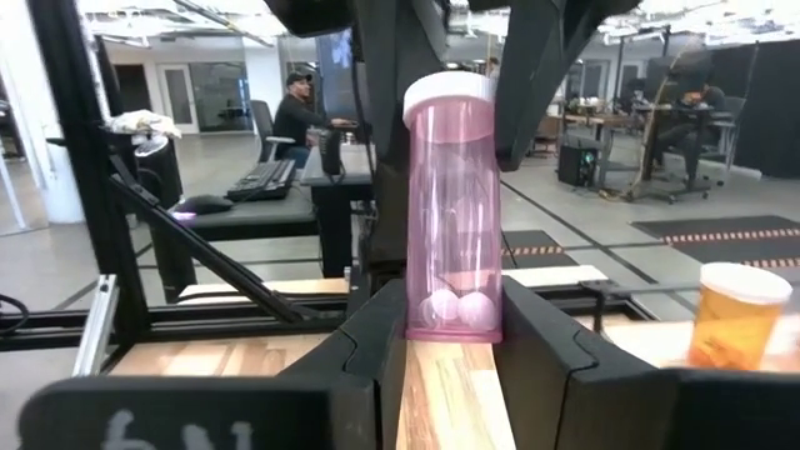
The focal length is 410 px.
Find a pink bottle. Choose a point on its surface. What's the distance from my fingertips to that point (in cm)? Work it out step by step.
Where the fingertips would meet: pixel (445, 295), depth ≈ 10.9 cm
Pink bottle: pixel (454, 269), depth ≈ 9.6 cm
Ahead = object depth - fingertip depth = 9.6 - 10.9 = -1.3 cm
Right of the fingertips ≈ 0.1 cm
Down from the fingertips ≈ -0.8 cm
Straight-line distance = sqrt(ahead^2 + right^2 + down^2) = sqrt((-1.3)^2 + 0.1^2 + (-0.8)^2) = 1.5 cm
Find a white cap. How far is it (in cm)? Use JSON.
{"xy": [456, 83], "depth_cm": 10.2}
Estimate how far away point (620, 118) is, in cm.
454.6
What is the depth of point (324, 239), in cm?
96.4
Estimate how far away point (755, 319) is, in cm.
25.2
